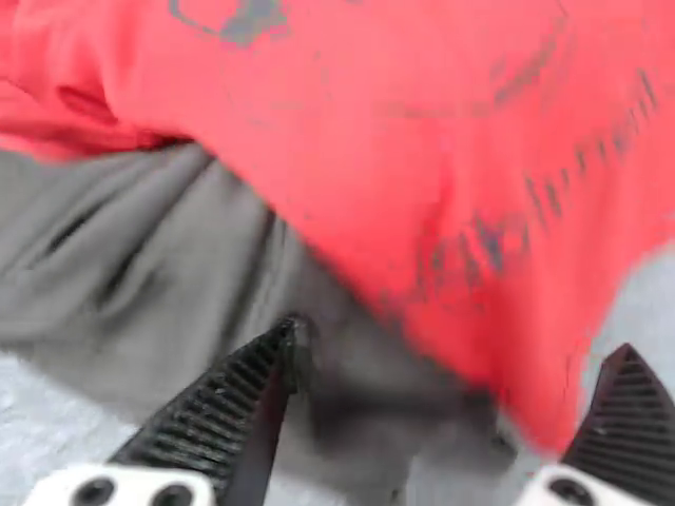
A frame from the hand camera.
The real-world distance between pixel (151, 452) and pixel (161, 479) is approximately 0.009 m.
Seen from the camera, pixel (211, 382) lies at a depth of 0.100 m.
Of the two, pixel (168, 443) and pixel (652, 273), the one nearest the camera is pixel (168, 443).
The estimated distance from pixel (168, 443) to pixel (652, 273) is 0.217 m.
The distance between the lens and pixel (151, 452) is 0.080 m.
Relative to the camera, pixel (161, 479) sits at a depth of 0.072 m.
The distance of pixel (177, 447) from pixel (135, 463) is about 0.007 m.
